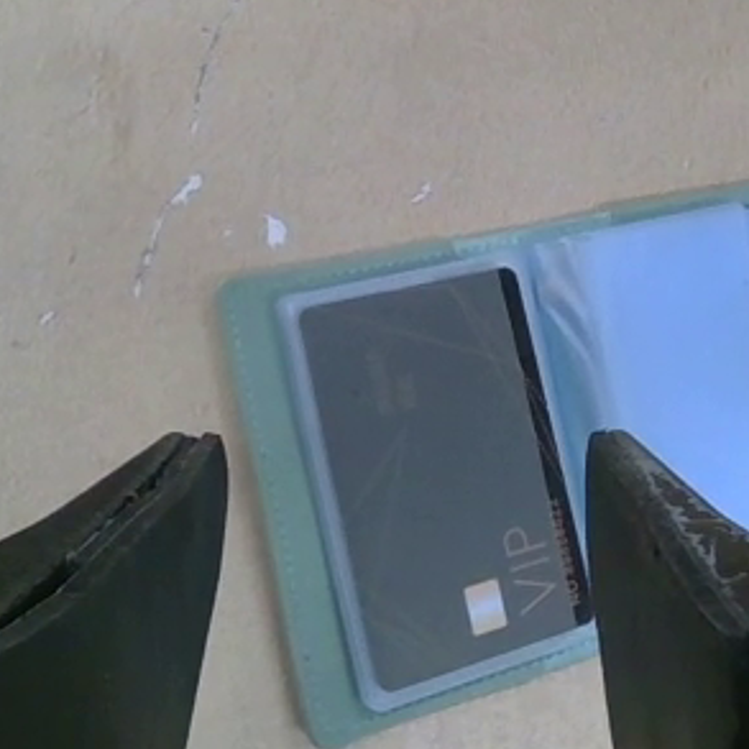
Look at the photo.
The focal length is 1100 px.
Query: What width must the gripper clear to close on the black credit card at (453, 538)? Roughly is fine.
Result: roughly 2in
Query: Give me the range from the camera to the black credit card at (453, 538). Roughly is fine.
Result: roughly 10in
Query: What size is the black credit card at (453, 538) along its longest edge? Roughly is fine.
Result: roughly 3in
Query: please estimate depth for the card holder at (694, 354)
Roughly is fine.
Result: roughly 11in
